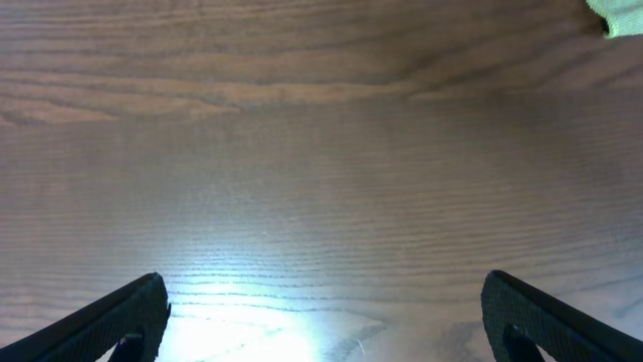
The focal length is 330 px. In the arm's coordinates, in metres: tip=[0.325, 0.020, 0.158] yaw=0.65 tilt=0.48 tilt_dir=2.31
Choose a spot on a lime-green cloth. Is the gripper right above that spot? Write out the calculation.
Lime-green cloth: pixel (626, 23)
Going straight down, the gripper lands at: (329, 233)
Gap right in the picture ≈ 0.223 m
Gap up in the picture ≈ 0.162 m
Picture right, in the arm's axes = (cos(yaw), sin(yaw)) = (cos(0.65), sin(0.65)) = (0.796, 0.605)
Picture up, in the arm's axes = (-sin(yaw), cos(yaw)) = (-0.605, 0.796)
Move = gap right × picture right + gap up × picture up = 0.223 × (0.796, 0.605) + 0.162 × (-0.605, 0.796) = (0.079, 0.264) m
New position = tip + move = (0.325, 0.020) + (0.079, 0.264) = (0.404, 0.284) m
Distance to move = √(0.079² + 0.264²) = 0.276 m
Lined up (within 0.02 m)? 0.276 ≥ 0.02, so no
